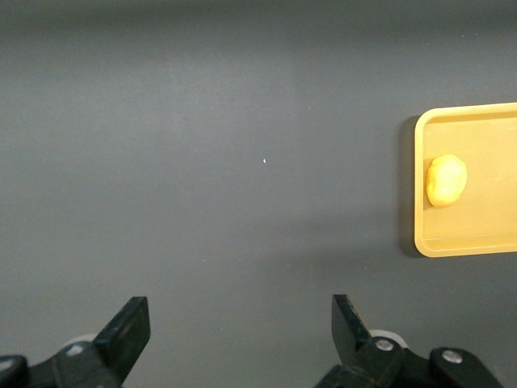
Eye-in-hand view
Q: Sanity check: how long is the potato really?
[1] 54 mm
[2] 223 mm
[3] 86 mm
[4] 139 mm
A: 3
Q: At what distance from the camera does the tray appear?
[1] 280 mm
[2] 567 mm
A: 2
